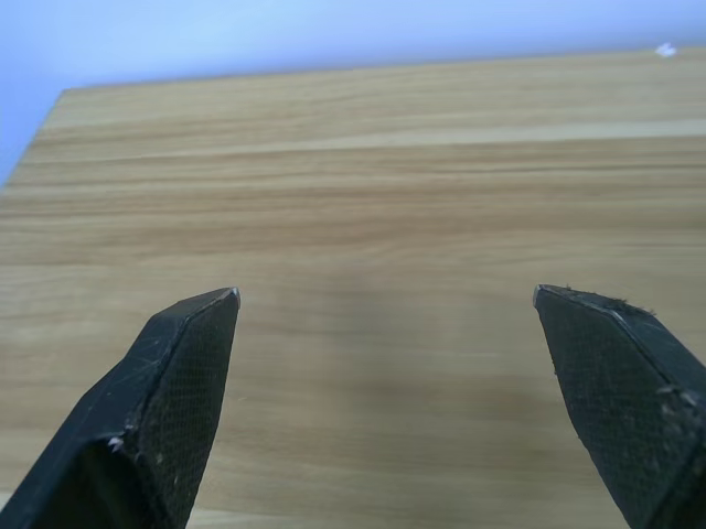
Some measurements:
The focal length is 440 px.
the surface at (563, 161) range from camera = 184 millimetres
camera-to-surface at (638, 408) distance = 66 millimetres
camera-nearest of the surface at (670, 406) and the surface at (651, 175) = the surface at (670, 406)
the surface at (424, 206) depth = 179 millimetres
